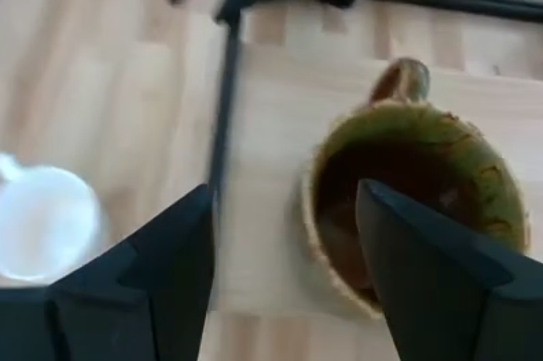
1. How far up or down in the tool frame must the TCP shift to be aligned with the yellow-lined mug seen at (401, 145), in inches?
1.3in down.
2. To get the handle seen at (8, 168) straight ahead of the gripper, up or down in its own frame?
Down.
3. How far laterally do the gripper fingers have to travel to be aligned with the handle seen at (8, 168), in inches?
8.1in left.
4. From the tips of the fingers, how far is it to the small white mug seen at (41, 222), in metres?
Roughly 0.291m.
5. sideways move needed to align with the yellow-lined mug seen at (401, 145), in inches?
2.8in right.
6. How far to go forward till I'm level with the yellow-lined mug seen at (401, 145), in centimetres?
Roughly 11.7cm.
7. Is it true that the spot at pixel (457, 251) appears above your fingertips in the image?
No.
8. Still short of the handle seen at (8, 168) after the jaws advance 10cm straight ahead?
Yes.
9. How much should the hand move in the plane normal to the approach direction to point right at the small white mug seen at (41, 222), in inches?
6.6in left and 5.2in down.
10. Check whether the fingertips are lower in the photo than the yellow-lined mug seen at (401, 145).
Yes.
